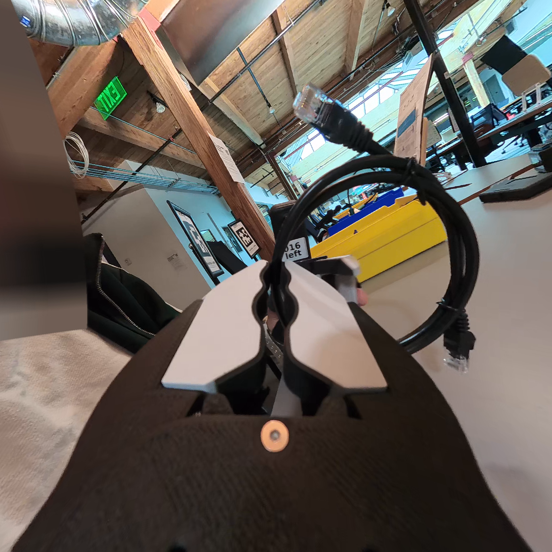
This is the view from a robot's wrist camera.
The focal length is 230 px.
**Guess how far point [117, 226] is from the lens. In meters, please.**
Point [117, 226] sits 3.938 meters from the camera.

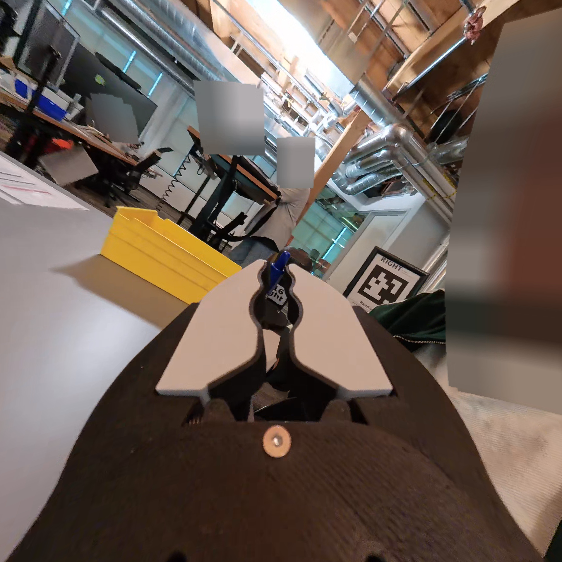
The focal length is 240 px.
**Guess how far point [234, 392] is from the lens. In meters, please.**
Point [234, 392] sits 0.068 meters from the camera.

